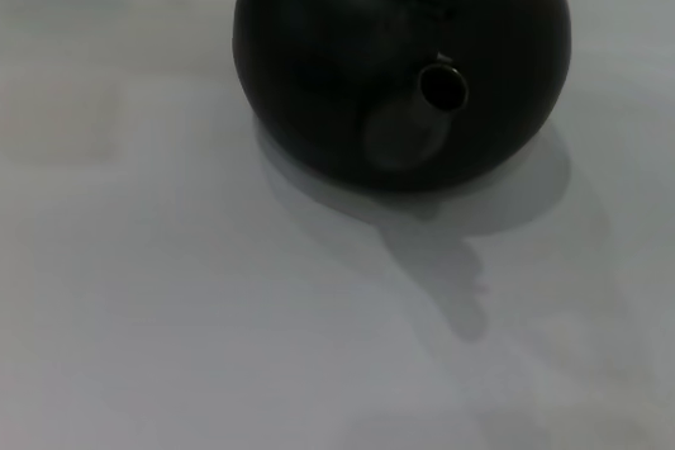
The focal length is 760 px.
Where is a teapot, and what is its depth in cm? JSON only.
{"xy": [400, 74], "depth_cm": 23.5}
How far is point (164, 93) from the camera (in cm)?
32.6
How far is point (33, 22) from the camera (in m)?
0.351
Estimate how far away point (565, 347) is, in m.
0.253
